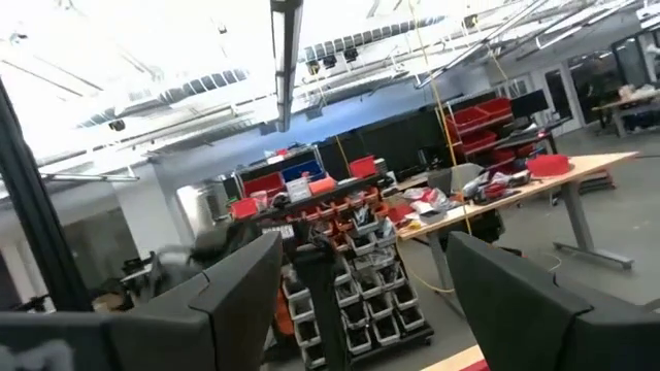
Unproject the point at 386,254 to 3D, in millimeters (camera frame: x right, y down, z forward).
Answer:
(354, 428, 2145)

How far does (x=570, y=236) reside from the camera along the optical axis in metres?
2.98

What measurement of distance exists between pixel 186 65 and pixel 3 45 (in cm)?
139.7

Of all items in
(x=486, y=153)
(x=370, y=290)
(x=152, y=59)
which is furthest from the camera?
(x=486, y=153)

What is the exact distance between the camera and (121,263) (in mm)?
4741

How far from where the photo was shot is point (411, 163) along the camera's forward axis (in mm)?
4669

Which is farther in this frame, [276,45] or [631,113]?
[631,113]

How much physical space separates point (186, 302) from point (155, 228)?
547.0 cm

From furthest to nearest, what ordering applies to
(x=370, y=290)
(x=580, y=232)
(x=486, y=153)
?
(x=486, y=153)
(x=580, y=232)
(x=370, y=290)

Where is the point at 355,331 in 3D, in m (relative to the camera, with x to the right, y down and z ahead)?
(0.157, 0.938, 2.166)

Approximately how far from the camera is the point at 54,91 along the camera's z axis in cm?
337.2

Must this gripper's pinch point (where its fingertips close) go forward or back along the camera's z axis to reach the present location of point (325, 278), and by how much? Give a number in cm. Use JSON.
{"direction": "forward", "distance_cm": 47.5}

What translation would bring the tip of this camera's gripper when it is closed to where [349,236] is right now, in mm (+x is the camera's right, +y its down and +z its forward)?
(106, 299, 2049)

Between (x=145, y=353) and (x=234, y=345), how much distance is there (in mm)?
30

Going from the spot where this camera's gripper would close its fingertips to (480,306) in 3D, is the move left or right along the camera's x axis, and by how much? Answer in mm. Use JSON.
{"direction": "right", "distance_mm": 28}

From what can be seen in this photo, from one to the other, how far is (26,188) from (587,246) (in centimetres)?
320.0

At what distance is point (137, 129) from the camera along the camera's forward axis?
13.726ft

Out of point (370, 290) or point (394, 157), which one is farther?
point (394, 157)

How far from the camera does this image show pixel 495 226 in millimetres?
2522

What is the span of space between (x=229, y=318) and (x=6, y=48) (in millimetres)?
3755

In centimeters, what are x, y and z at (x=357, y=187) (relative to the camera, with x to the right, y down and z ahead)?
(17.1, -0.2, 217.3)

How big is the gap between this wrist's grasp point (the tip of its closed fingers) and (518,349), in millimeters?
51

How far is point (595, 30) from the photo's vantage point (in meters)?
5.06

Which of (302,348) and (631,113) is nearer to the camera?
(302,348)

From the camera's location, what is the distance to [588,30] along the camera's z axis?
16.616ft

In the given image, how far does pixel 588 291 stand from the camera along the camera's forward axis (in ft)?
0.21

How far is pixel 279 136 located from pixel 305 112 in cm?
52.4
